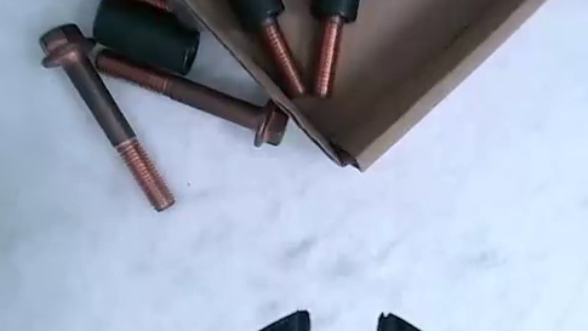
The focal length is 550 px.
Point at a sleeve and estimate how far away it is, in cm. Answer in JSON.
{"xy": [144, 32], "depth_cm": 20.2}
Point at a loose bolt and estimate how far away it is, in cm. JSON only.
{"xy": [112, 117], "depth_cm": 21.1}
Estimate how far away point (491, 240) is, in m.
0.255
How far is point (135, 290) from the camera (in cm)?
23.2
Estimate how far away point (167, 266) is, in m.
0.233
